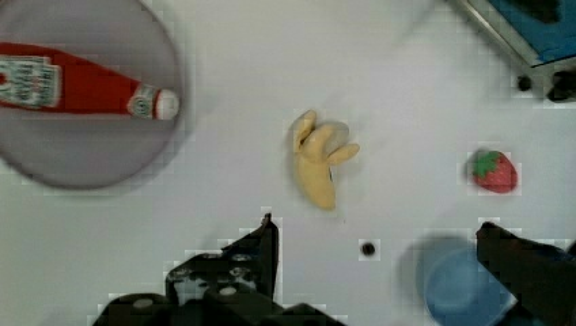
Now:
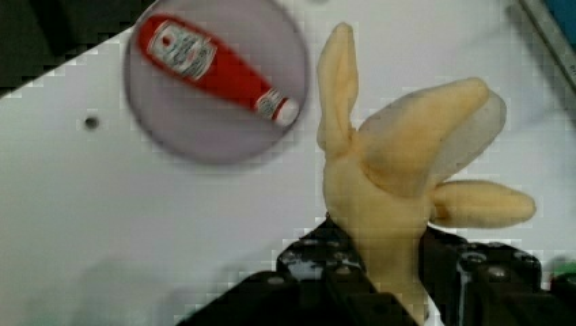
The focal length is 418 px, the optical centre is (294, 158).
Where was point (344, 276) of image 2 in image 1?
on the gripper
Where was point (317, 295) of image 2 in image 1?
on the gripper
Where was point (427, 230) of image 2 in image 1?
on the gripper
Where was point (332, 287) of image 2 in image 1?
on the gripper
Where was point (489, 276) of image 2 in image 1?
on the gripper
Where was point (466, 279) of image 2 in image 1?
on the gripper
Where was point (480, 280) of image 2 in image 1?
on the gripper
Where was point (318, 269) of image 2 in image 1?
on the gripper
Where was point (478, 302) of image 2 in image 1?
on the gripper
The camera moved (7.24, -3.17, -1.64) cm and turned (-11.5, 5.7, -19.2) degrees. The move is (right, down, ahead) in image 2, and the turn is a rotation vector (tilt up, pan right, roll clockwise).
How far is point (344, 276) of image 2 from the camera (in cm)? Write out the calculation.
Same point in image 1: it moves with the camera, so can't triangulate
Depth by eye: about 10.9 cm
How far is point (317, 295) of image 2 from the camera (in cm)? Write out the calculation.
Same point in image 1: it moves with the camera, so can't triangulate
Depth by eye: about 10.8 cm
